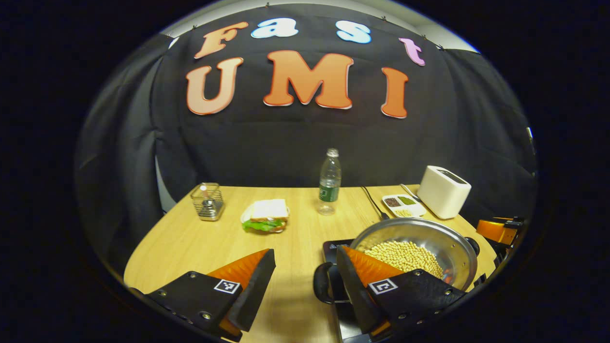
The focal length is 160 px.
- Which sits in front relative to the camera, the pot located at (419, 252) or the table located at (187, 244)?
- The pot
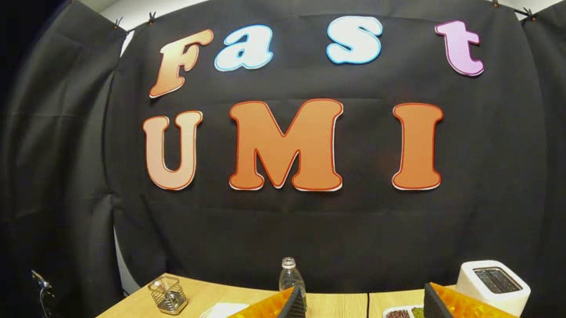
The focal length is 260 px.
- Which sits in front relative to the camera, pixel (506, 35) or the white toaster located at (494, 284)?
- The white toaster located at (494, 284)
